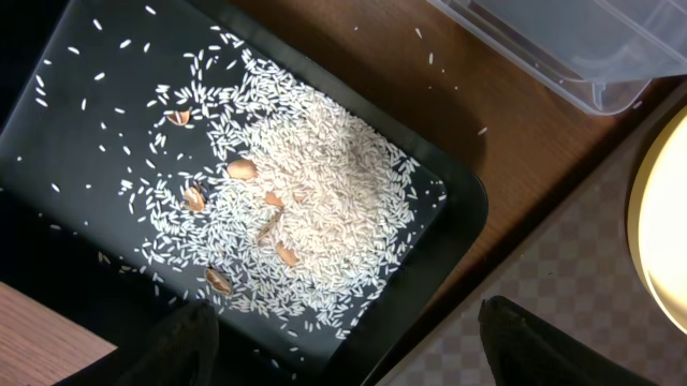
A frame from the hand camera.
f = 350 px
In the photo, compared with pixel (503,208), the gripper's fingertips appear lower.
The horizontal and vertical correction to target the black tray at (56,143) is 17.5 cm to the left and 0.8 cm up.
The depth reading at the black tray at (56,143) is 20.9 cm.
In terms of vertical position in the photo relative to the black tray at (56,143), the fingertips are further down.
